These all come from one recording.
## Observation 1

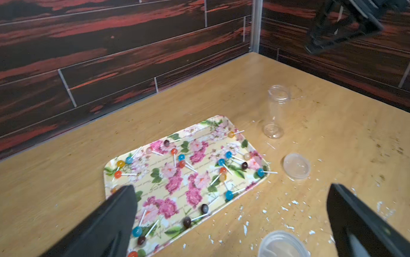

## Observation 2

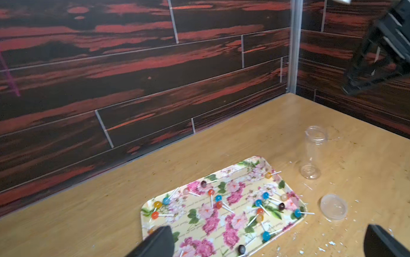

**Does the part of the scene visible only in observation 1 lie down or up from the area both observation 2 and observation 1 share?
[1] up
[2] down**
[2] down

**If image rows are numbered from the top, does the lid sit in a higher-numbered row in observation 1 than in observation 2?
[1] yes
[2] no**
[2] no

